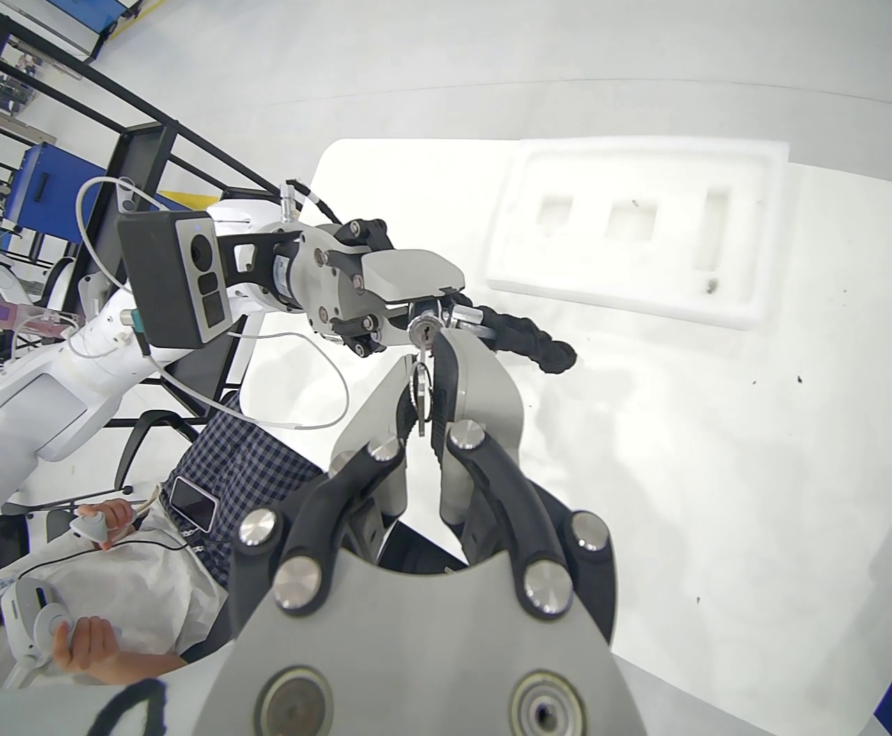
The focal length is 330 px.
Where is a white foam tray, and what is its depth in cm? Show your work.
Position in the image: (634, 230)
Edges: (499, 195), (778, 238)
Apparent span = sqrt((778 - 499)^2 + (238 - 195)^2) = 282 px
True span ≈ 32.7 cm
Depth = focal length * true span / apparent span = 330 * 32.7 / 282 = 38.3 cm
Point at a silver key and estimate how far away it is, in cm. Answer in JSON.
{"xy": [421, 393], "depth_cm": 11.0}
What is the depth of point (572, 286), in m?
0.405
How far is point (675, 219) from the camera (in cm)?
37.3
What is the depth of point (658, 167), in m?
0.384
